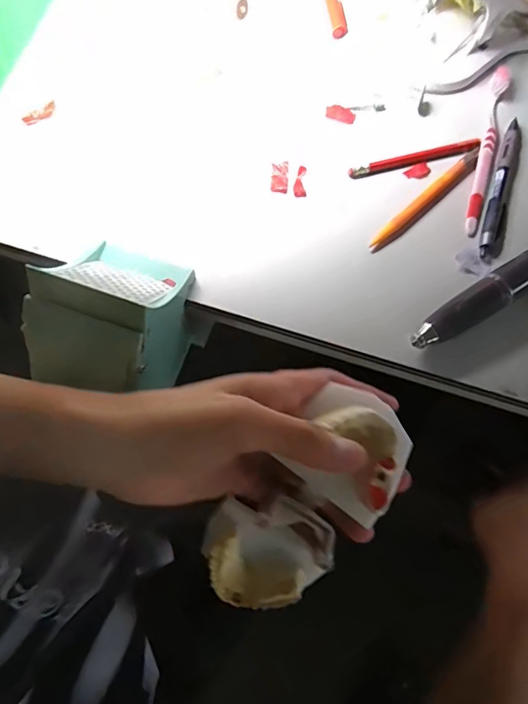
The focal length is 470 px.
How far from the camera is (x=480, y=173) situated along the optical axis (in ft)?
1.266

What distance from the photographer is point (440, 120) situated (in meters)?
0.409

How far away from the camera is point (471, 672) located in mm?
307

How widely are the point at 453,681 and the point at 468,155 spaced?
39.4 cm

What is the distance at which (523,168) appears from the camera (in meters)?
0.404

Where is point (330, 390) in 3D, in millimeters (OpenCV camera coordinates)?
(38, 22, 264)

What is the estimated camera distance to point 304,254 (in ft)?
1.345

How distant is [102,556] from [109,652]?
66mm

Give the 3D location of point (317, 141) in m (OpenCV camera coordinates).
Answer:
(0.045, -0.179, 0.397)

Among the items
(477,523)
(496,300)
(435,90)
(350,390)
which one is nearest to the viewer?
(350,390)

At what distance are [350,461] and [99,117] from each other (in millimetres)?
372

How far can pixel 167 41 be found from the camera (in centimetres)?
41.7

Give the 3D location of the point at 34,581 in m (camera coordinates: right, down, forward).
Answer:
(-0.134, 0.134, 0.273)

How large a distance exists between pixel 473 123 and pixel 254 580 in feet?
1.341

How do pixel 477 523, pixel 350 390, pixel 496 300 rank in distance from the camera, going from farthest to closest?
1. pixel 477 523
2. pixel 496 300
3. pixel 350 390

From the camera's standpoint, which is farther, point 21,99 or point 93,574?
point 21,99

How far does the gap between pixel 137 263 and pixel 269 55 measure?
0.230 m

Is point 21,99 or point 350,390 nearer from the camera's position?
point 350,390

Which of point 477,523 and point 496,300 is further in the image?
point 477,523

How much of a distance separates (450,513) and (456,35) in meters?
0.421

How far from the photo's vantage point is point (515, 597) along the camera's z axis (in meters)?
0.323

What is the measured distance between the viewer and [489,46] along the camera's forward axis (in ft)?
1.390

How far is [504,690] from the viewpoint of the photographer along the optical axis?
29.6 centimetres
